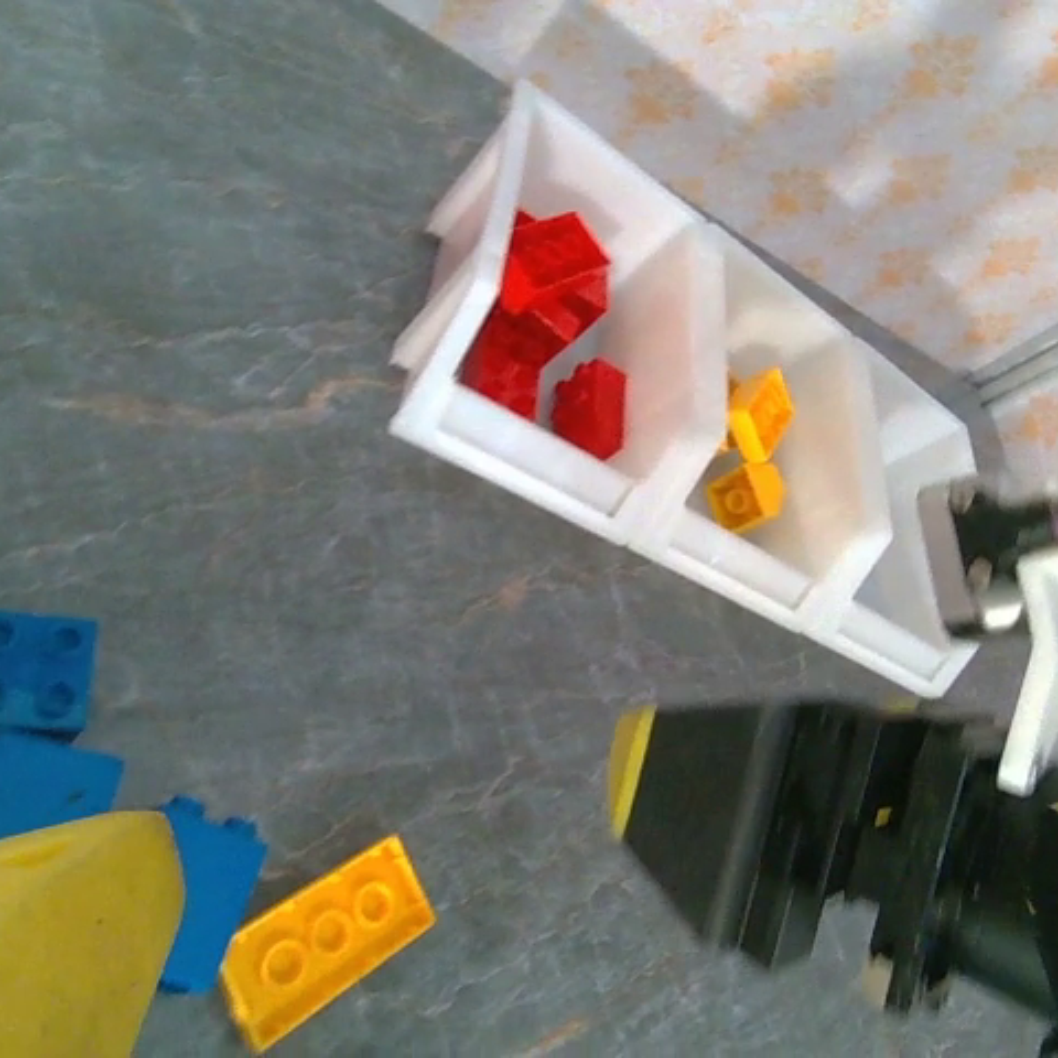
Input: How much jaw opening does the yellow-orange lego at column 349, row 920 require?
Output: 3.2 cm
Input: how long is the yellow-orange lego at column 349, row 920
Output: 6.5 cm
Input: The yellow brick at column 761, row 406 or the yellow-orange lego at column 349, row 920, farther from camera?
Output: the yellow brick
